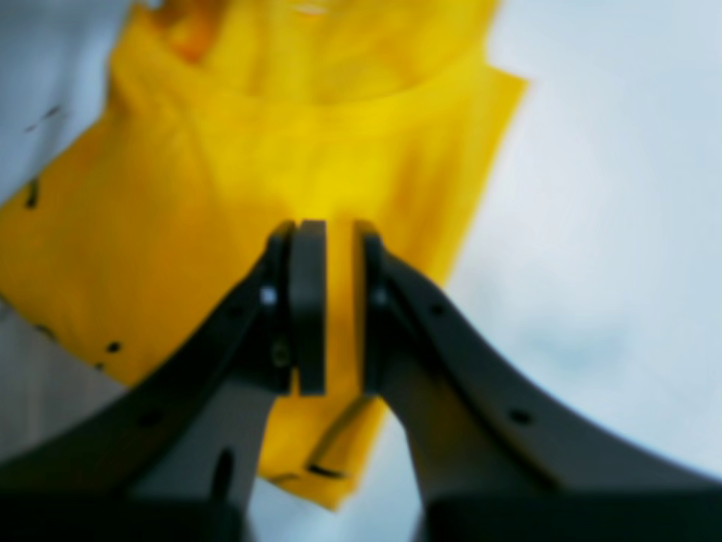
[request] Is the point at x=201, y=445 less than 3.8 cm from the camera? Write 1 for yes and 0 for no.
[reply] 0
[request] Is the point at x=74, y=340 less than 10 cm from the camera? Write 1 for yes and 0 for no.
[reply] 0
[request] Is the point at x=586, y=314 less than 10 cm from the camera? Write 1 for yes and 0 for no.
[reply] 0
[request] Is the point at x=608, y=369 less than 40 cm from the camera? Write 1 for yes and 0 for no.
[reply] 1
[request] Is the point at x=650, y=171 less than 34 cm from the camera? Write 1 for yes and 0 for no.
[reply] 1
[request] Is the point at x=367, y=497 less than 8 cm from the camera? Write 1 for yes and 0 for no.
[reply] 0
